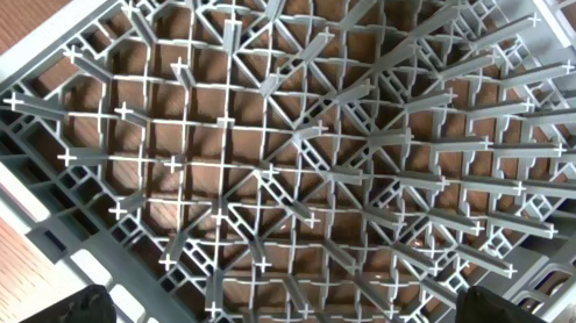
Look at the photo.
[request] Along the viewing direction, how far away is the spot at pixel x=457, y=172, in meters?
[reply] 0.423 meters.
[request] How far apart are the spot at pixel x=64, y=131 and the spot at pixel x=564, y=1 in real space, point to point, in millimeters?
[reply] 485 millimeters.
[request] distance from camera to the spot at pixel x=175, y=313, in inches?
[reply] 13.8 inches.
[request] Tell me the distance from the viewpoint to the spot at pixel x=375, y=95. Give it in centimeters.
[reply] 39.8 centimeters.
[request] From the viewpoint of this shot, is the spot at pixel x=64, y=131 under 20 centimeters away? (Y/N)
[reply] N.
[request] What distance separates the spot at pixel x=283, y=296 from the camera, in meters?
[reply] 0.393 meters.
